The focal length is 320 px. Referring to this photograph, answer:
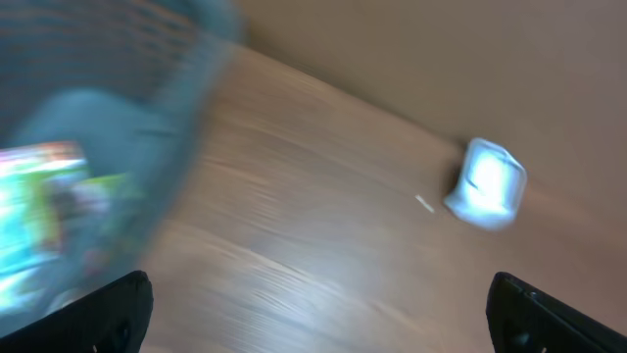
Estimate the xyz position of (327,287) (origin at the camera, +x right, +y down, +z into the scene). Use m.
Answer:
(0.019, 0.176, 0.508)

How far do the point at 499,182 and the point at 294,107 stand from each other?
410 millimetres

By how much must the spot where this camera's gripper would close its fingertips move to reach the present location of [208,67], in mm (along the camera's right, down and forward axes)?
(-94, -132, 187)

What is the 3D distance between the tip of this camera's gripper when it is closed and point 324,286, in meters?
0.435

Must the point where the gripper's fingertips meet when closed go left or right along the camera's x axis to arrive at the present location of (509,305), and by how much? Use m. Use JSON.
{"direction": "right", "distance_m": 0.052}

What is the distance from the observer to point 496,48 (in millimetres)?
502

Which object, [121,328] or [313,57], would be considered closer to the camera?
[121,328]

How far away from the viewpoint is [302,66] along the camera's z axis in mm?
670

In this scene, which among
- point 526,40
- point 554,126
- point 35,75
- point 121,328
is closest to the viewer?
point 121,328

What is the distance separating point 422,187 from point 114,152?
0.540m

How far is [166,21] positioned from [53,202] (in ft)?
0.873

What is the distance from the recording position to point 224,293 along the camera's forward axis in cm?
46.7

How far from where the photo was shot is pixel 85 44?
0.411m

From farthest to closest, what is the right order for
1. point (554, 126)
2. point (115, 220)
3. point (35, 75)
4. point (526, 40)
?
1. point (554, 126)
2. point (526, 40)
3. point (35, 75)
4. point (115, 220)

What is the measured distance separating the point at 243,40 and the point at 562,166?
718 millimetres

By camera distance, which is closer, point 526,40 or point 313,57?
point 526,40

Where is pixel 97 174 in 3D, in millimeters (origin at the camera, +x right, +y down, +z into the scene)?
(-317, -5, 459)

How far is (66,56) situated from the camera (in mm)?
430

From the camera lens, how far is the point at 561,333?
0.214ft

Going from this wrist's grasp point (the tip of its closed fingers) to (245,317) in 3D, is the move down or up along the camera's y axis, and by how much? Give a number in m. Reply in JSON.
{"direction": "down", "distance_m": 0.169}

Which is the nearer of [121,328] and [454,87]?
[121,328]

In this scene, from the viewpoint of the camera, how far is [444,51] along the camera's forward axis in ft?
1.765

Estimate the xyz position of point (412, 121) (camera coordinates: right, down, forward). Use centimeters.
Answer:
(21.1, -12.3, 68.9)

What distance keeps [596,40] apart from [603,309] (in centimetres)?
52.1

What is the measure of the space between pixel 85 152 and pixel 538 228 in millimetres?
844

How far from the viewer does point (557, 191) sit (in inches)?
28.29

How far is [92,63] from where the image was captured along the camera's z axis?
43.9cm
